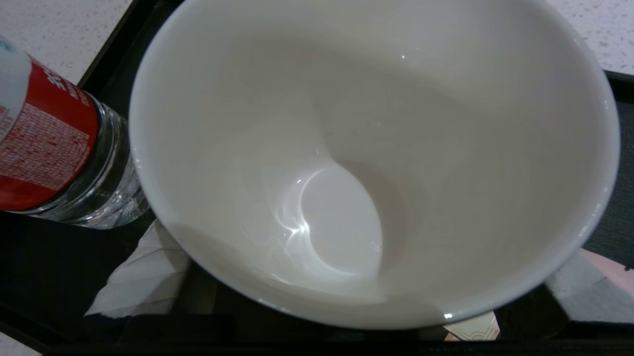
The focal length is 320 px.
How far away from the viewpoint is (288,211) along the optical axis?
12.8 cm

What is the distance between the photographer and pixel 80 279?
0.163 m

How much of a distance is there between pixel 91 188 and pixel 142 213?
0.035m

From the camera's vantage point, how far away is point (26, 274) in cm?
16.7

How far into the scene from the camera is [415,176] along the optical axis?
4.71 inches

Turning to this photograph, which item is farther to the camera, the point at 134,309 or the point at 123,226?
the point at 123,226

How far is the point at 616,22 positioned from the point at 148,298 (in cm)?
26.0

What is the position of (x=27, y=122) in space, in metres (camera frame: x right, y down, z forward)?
(-0.104, -0.020, 0.114)

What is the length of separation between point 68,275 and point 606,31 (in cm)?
32.1

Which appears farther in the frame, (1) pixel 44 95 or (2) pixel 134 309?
(1) pixel 44 95

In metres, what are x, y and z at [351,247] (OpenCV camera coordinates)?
(0.013, 0.027, 0.126)

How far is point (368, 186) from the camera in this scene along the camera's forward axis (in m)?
0.133

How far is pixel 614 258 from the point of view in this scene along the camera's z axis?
5.47 inches

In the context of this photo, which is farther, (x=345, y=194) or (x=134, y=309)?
(x=345, y=194)

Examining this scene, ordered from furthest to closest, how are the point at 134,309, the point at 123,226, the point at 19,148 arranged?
1. the point at 123,226
2. the point at 19,148
3. the point at 134,309

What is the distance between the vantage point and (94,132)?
14.0 centimetres

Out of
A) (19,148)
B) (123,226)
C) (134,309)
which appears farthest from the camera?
(123,226)

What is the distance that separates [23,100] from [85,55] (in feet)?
0.425

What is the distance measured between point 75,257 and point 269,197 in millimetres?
124

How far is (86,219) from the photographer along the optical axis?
0.157 meters

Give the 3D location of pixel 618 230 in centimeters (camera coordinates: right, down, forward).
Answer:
(13.4, 2.3, 14.2)

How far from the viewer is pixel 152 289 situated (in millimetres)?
64

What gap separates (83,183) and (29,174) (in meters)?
0.021
